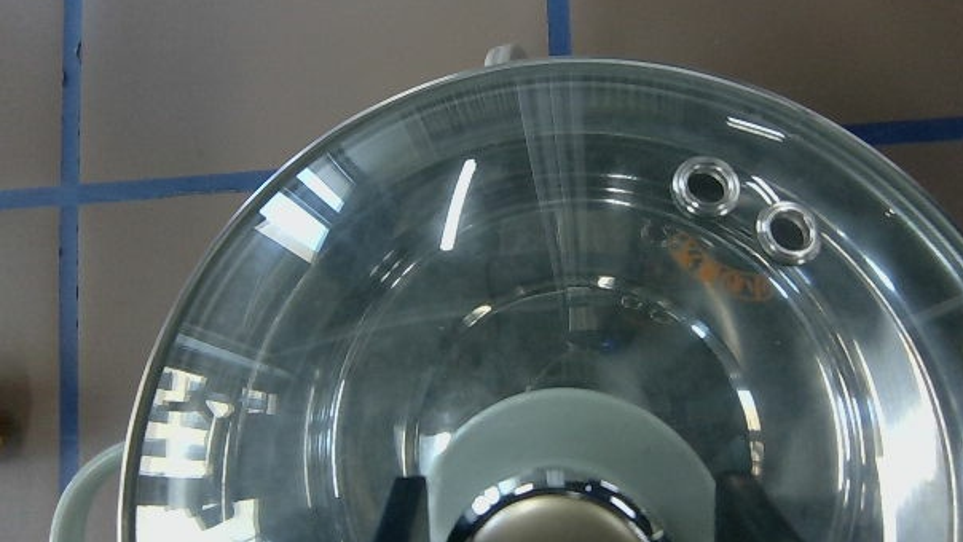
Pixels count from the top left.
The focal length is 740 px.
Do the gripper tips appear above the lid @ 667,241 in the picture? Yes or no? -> No
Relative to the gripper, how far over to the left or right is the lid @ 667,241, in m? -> Right: 0.043 metres
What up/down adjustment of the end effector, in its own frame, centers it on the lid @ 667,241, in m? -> Up: 0.047 metres
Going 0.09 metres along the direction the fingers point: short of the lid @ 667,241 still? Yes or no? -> Yes
